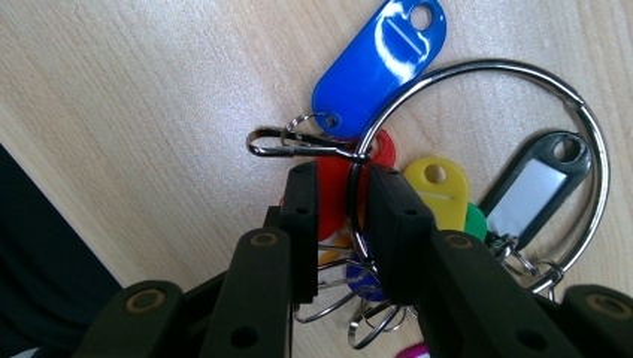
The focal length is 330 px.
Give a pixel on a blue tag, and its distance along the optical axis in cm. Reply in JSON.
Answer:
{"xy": [381, 60], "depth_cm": 9.1}

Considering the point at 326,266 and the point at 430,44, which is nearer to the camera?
the point at 430,44

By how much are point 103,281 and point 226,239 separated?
0.104m

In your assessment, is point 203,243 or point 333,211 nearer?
point 333,211

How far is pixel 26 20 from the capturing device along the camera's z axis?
9.6 centimetres

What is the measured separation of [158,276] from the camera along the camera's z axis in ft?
0.421

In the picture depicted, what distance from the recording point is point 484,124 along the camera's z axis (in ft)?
0.336

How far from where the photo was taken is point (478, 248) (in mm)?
67

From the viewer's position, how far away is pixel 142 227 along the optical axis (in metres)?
0.121

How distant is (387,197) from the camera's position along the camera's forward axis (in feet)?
0.253

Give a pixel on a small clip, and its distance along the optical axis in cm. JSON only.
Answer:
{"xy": [291, 140], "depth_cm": 10.3}

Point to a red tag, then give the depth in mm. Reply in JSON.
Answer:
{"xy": [384, 149], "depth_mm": 102}

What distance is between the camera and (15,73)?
10.2cm

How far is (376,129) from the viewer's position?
95 mm

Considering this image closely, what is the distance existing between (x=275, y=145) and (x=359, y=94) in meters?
0.031

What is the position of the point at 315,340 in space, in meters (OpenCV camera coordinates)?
(0.000, 0.068, 0.137)

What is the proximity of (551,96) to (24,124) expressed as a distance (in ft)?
0.560

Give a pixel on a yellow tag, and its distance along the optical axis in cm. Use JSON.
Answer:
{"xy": [441, 194], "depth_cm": 10.0}

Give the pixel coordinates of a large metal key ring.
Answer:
(488, 66)

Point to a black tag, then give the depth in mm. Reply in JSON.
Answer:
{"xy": [533, 185], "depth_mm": 105}

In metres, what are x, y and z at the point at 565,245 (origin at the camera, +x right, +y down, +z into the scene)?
(0.091, 0.024, 0.117)

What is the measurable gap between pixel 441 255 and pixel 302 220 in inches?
1.18
